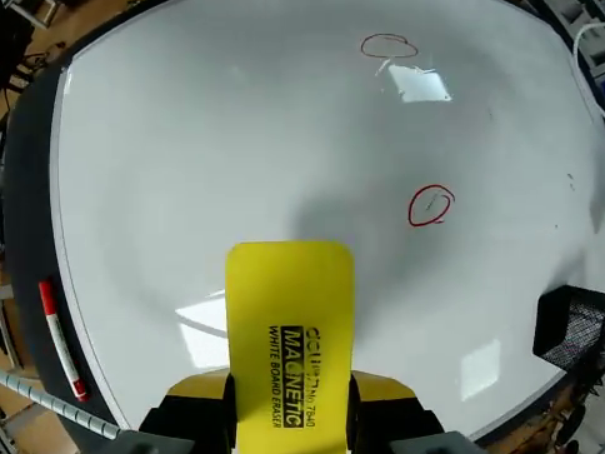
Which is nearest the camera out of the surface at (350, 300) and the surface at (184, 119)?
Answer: the surface at (350, 300)
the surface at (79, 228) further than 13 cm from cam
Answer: yep
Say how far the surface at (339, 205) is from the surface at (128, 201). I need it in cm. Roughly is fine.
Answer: 17 cm
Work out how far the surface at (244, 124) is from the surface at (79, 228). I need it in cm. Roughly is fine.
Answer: 18 cm
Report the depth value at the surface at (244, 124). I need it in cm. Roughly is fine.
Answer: 19 cm
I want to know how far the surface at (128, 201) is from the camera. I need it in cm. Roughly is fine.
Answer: 18 cm
